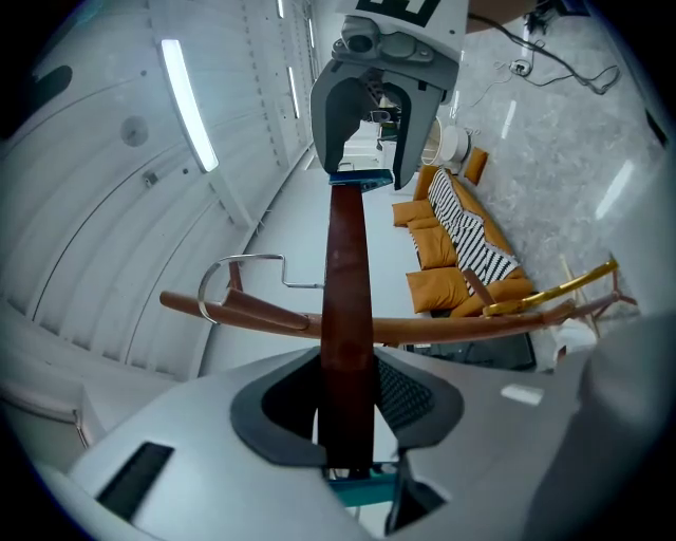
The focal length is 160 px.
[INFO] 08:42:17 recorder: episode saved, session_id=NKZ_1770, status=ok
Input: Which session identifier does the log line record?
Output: NKZ_1770
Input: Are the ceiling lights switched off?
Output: No, the ceiling lights are lit.
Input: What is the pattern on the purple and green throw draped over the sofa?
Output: Striped, but the throw is black and white.
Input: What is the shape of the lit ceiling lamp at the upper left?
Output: A long, narrow rectangle
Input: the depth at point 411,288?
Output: about 137 centimetres
